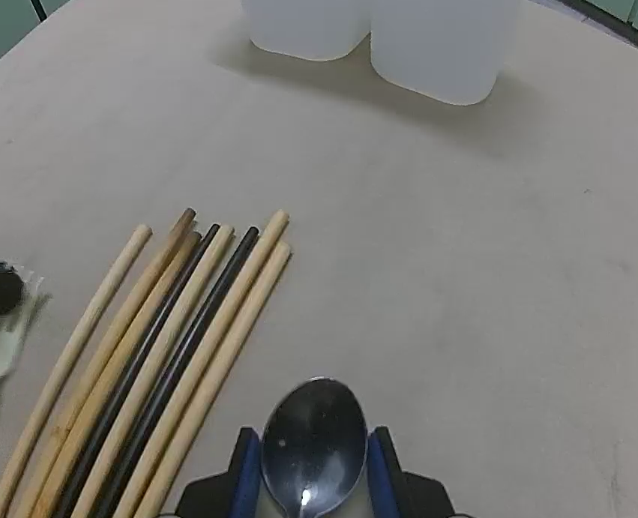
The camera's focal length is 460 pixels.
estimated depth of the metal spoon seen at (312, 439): 0.114 m
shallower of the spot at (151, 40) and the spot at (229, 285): The spot at (229, 285)
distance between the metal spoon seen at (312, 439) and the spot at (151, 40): 0.271 m
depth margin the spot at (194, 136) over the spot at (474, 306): 0.052 m
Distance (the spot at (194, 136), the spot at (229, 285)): 0.087 m
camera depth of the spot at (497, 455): 0.131 m
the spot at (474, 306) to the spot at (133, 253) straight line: 0.133 m
